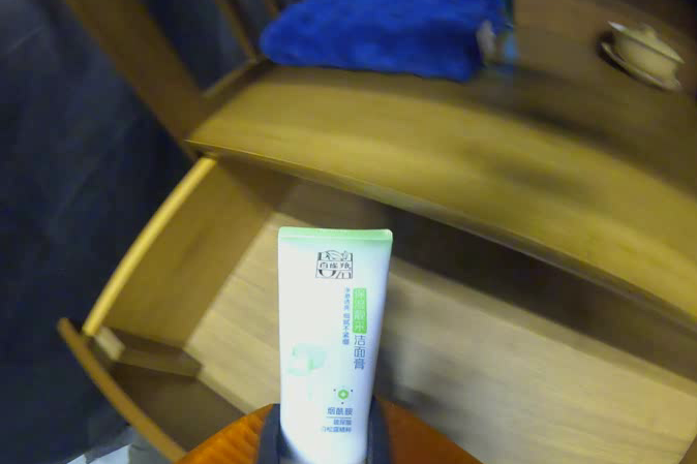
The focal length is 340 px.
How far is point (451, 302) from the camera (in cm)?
24.6
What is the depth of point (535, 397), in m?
0.199
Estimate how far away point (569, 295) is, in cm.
22.0
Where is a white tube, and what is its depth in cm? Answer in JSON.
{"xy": [330, 258], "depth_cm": 11.0}
